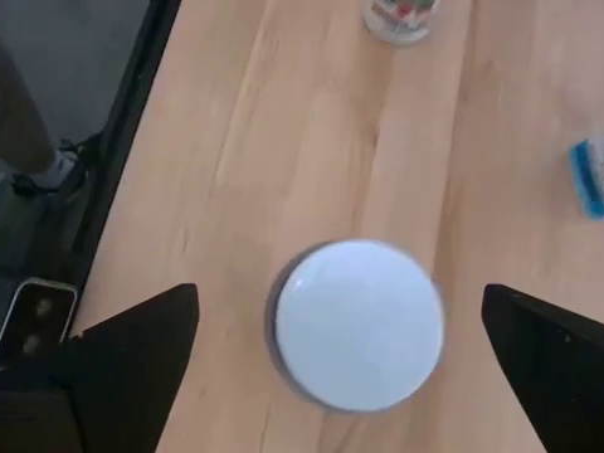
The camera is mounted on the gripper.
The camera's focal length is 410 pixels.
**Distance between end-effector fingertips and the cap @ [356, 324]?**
~1.2 cm

